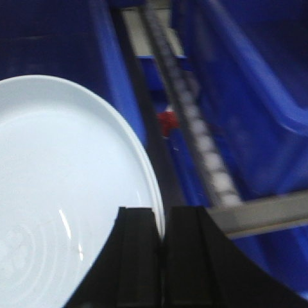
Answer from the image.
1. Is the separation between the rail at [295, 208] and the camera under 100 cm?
yes
